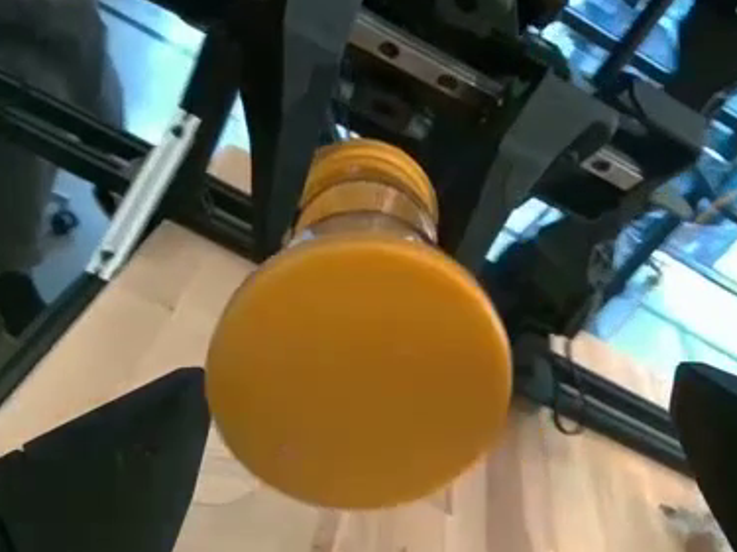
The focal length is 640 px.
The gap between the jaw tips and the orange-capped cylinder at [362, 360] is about 0.03 m.
